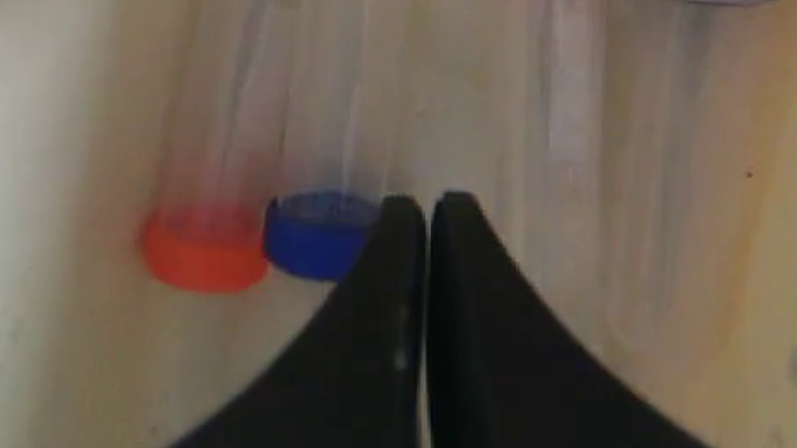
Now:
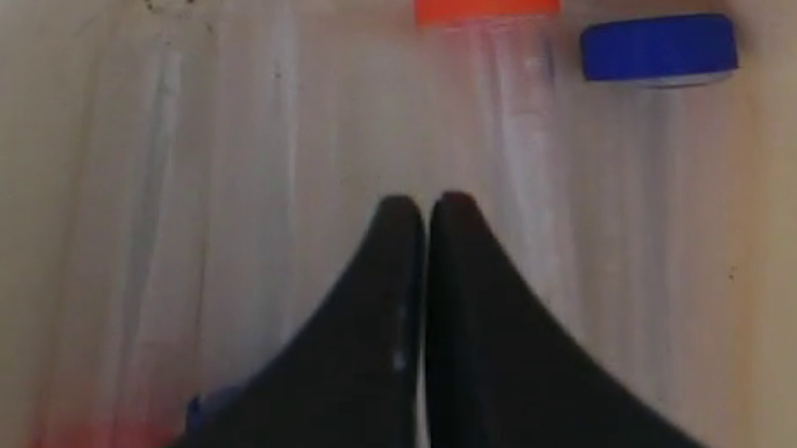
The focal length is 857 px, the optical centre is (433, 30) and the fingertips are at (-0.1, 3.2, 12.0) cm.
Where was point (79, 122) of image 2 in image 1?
out of view
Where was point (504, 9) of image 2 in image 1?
out of view
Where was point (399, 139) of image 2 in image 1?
[461, 14]
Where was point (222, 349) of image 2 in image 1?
[298, 167]
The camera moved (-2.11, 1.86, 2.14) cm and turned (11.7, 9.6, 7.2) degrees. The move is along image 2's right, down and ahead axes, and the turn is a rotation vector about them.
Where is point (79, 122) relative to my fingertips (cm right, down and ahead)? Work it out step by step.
Match in image 1: out of view, so can't triangulate
Depth ~ 21.3 cm
Right of the camera = (x - centre x) * depth / focal length = (79 - 433) * 21.3 / 857 = -8.8 cm
Down from the camera = (y - centre y) * depth / focal length = (122 - 30) * 21.3 / 857 = 2.3 cm
Offset = (right, down, depth) - fingertips = (-8.8, 2.3, 21.3) - (-0.1, 3.2, 12.0) = (-8.7, -0.9, 9.3) cm
Between the fingers? no
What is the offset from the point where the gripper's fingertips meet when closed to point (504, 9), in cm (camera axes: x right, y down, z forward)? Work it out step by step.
Match in image 1: out of view, so can't triangulate
Depth ~ 19.4 cm
Right of the camera = (x - centre x) * depth / focal length = (504 - 433) * 19.4 / 857 = 1.6 cm
Down from the camera = (y - centre y) * depth / focal length = (9 - 30) * 19.4 / 857 = -0.5 cm
Offset = (right, down, depth) - fingertips = (1.6, -0.5, 19.4) - (-0.1, 3.2, 12.0) = (1.7, -3.7, 7.4) cm
Between the fingers? no
